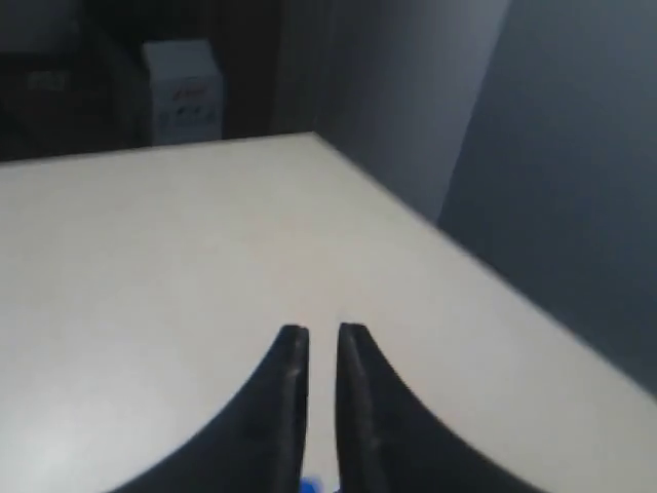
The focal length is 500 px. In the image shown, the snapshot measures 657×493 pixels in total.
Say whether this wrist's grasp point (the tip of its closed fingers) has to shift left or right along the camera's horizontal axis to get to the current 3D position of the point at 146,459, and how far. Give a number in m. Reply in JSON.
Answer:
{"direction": "left", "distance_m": 0.116}

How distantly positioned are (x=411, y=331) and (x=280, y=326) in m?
0.12

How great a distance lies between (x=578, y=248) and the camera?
0.81 metres

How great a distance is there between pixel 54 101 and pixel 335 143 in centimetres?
83.4

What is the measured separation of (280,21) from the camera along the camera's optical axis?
161.8cm

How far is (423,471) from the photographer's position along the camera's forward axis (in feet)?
0.21

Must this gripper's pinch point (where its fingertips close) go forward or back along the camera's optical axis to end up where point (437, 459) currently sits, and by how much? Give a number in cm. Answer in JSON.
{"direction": "back", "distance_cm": 5.3}

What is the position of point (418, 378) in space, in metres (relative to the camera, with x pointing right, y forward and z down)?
(0.075, 0.418, 0.126)

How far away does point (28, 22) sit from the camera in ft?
4.76

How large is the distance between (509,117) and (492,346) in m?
0.55

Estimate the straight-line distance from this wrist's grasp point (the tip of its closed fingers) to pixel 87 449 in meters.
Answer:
0.28

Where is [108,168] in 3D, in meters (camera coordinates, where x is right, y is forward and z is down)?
(-0.280, 0.651, -0.072)

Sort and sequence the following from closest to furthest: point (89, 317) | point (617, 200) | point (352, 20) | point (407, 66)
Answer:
point (89, 317) → point (617, 200) → point (407, 66) → point (352, 20)

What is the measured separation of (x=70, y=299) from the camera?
1.447ft

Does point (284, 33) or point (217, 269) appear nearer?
point (217, 269)

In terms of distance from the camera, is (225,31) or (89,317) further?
(225,31)

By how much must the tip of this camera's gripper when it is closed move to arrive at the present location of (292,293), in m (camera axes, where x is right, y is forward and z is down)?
(-0.033, 0.367, 0.034)

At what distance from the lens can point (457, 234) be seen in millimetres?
1052

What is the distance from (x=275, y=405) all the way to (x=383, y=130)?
3.892 ft

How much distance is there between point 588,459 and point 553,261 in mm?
527

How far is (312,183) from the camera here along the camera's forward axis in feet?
2.28

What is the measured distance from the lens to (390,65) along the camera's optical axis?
1.17 m

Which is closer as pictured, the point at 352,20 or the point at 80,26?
the point at 352,20

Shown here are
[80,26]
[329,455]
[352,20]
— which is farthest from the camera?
[80,26]

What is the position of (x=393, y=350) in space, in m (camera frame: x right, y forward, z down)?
(0.058, 0.441, 0.109)

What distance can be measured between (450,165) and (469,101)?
0.14 metres

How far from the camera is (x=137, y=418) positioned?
35.3 cm
